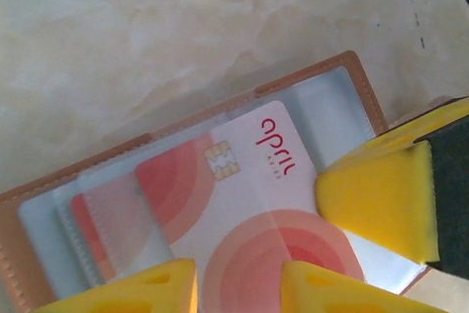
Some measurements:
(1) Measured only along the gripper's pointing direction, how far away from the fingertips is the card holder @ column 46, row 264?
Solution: ~1.6 cm
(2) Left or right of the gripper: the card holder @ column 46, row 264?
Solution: left
